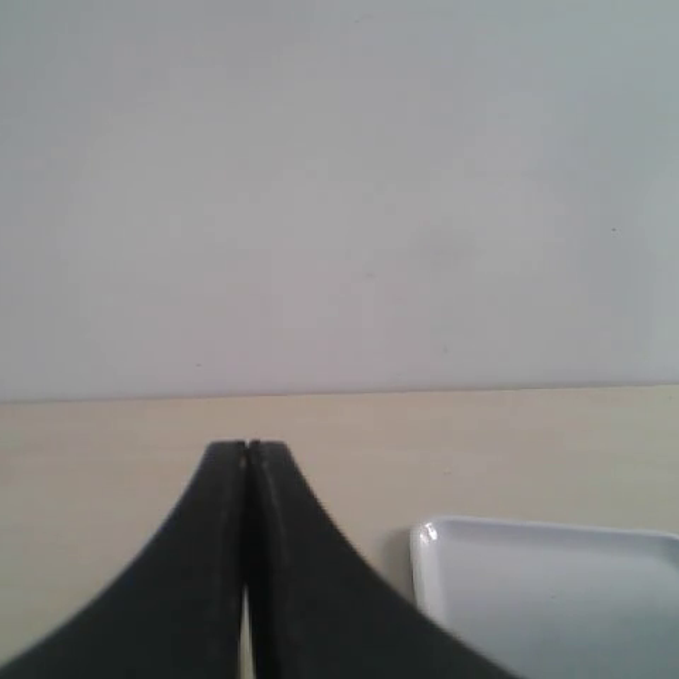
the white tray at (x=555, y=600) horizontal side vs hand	right
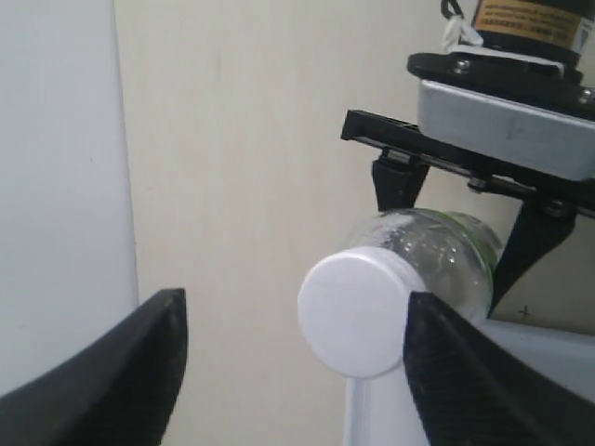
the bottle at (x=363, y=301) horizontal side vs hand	right
